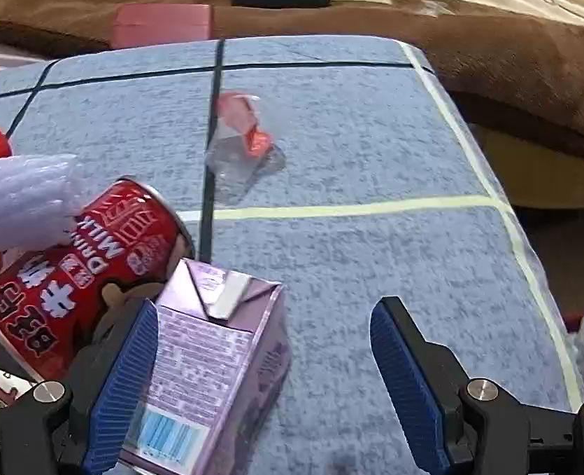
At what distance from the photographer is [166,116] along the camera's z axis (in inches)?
10.70

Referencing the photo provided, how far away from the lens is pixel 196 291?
12.9cm

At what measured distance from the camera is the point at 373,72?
30.7cm

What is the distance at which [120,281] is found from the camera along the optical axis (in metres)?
0.15

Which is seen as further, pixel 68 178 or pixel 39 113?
pixel 39 113

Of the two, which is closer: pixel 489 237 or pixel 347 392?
pixel 347 392

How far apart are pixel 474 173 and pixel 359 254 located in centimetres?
9.5

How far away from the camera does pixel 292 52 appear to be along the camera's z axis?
0.33m

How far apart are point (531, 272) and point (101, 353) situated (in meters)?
0.20

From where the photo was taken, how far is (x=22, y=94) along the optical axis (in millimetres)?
298

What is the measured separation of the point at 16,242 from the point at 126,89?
20.1 centimetres

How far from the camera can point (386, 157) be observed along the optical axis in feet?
0.79

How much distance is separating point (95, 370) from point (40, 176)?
83 millimetres

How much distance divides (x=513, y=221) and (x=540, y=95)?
361 mm

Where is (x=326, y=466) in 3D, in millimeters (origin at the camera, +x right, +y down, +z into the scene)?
(14, 83, 140)

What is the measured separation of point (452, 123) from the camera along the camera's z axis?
26.8 centimetres

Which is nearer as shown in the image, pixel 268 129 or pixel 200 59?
pixel 268 129

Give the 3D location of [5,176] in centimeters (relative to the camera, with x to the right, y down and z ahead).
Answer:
(-10.0, -2.0, 12.6)

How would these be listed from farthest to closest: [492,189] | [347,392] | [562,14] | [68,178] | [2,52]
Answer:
[562,14], [2,52], [492,189], [347,392], [68,178]

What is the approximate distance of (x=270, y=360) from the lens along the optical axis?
0.13 metres

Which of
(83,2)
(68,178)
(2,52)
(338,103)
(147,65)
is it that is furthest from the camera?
(83,2)

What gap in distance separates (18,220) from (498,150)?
21.51 inches

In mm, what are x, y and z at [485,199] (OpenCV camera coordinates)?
(107, -19, 221)
